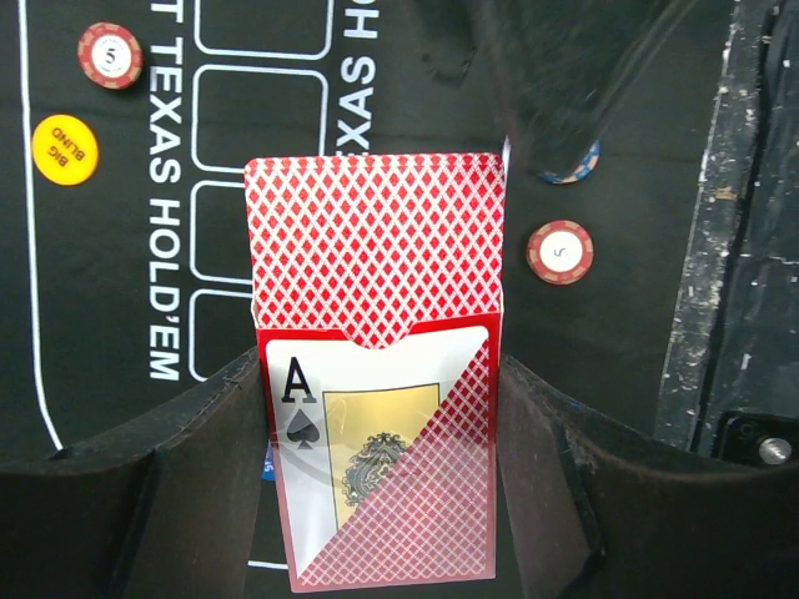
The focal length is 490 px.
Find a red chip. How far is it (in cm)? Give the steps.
Pixel: (562, 246)
Edge pixels: (527, 252), (593, 252)
Size in the image = 593 - 527 = 66 px
Actual size ~ 4.3 cm
Depth = focal length * actual size / size in the image = 490 * 4.3 / 66 = 31.9 cm
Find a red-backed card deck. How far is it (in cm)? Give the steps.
Pixel: (376, 248)
Edge pixels: (265, 375), (497, 369)
Size in the image = sqrt((497 - 265)**2 + (375 - 369)**2) = 232 px
Actual size ~ 6.2 cm
Depth = focal length * actual size / size in the image = 490 * 6.2 / 232 = 13.1 cm
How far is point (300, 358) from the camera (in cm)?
12.7
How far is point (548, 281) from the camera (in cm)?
33.0
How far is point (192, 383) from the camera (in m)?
0.37
